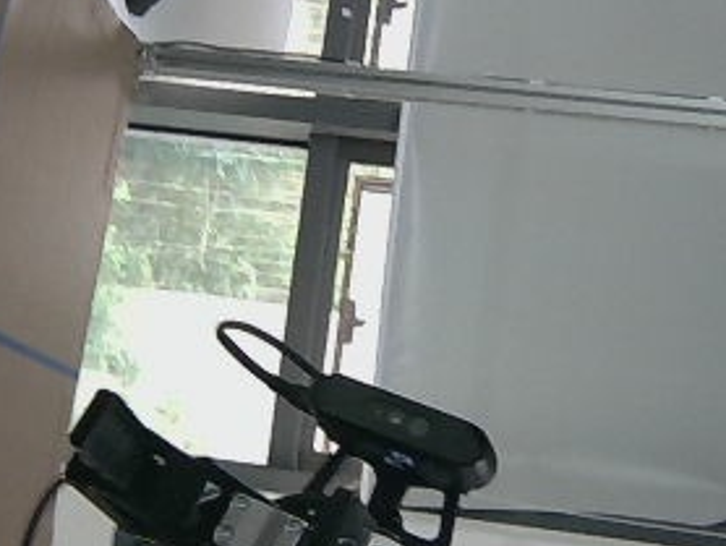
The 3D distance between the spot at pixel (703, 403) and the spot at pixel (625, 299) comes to 27.6 cm.
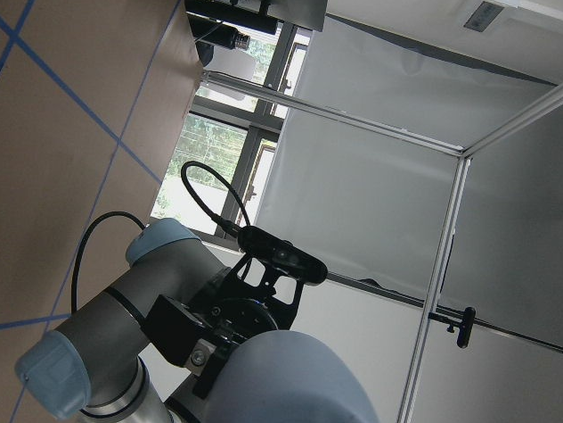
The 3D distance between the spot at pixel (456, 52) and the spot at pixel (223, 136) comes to 169.7 cm.
